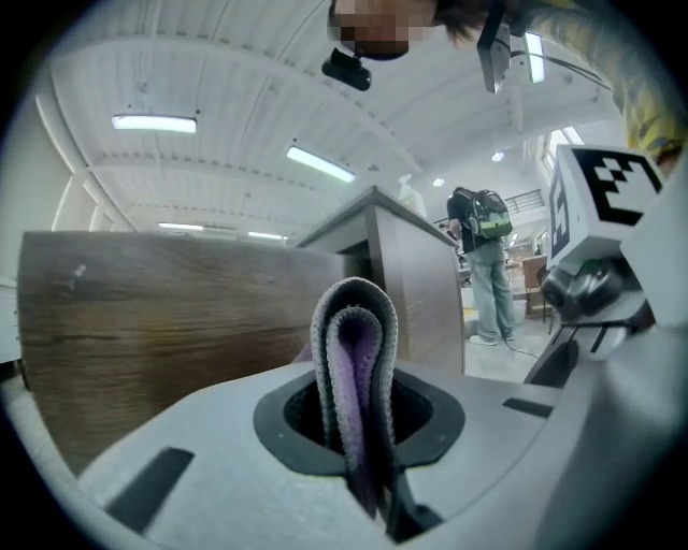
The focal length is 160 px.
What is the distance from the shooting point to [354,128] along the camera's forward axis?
1892mm

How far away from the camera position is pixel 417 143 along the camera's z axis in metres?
2.184

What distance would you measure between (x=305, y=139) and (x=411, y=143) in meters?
1.692

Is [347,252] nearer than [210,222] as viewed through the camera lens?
Yes

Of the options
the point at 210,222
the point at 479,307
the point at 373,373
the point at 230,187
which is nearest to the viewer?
the point at 373,373

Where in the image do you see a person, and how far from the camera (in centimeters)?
[490,268], 118.4 centimeters

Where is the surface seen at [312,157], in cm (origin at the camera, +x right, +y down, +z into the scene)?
(-57.0, -168.3, 201.8)

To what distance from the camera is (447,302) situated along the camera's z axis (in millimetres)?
399

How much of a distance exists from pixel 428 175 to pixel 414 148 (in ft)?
1.974

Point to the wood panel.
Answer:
(160, 322)

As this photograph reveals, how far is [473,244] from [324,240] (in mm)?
1469

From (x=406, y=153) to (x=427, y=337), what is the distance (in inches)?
119.04

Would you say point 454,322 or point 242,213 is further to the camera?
point 242,213

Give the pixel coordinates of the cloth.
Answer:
(355, 355)

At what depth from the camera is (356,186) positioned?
3356mm

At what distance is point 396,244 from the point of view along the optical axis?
0.244 meters

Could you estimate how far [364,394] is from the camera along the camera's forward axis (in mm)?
70

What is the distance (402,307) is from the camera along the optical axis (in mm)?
230

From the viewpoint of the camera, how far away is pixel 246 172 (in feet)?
7.715

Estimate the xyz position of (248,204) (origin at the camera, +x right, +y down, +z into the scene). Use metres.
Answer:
(-2.464, -1.661, 3.344)
